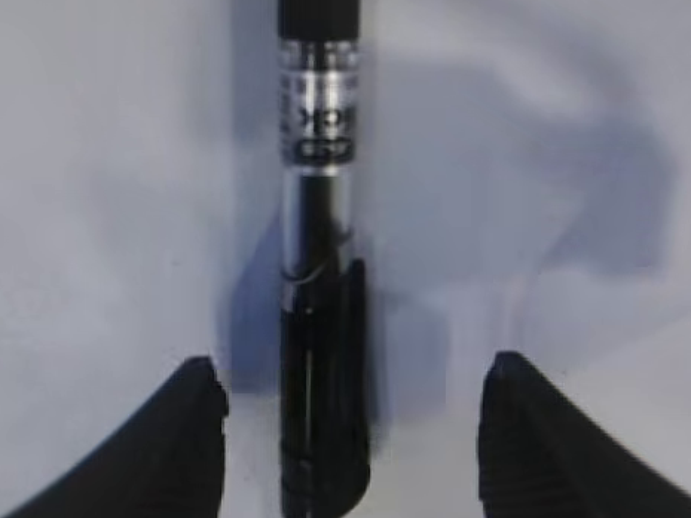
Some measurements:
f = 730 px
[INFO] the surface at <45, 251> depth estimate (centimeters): 12.2
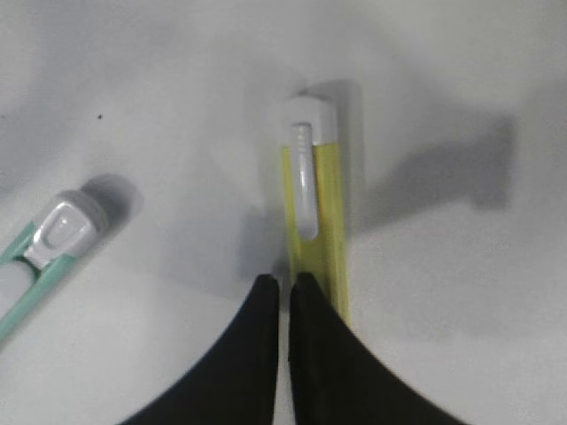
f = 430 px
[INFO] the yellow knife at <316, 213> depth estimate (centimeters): 12.1
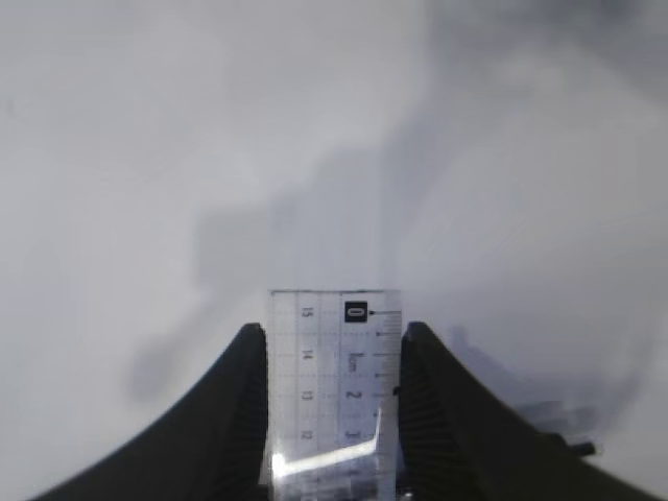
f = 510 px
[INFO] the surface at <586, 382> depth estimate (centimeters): 15.9
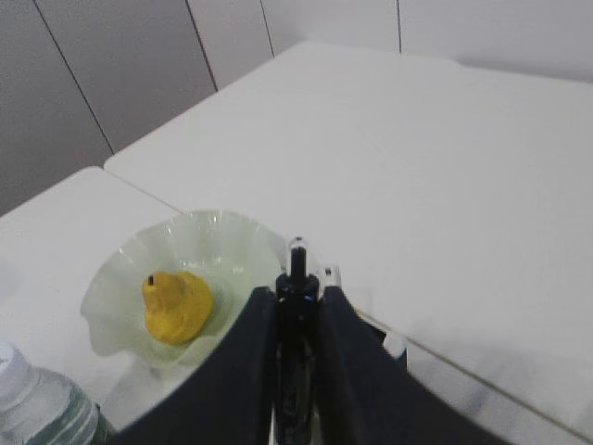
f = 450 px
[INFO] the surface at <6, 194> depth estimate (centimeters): 119.5
